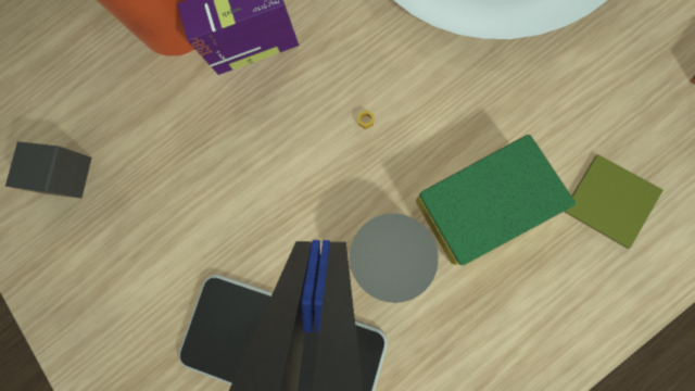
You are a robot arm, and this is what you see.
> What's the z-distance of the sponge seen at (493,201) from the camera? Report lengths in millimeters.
259
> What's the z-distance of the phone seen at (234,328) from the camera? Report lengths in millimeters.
287
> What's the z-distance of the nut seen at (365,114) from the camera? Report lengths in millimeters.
311
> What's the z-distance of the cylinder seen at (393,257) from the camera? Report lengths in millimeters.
258
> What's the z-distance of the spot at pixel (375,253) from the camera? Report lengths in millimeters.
259
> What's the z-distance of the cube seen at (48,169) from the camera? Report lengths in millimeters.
292
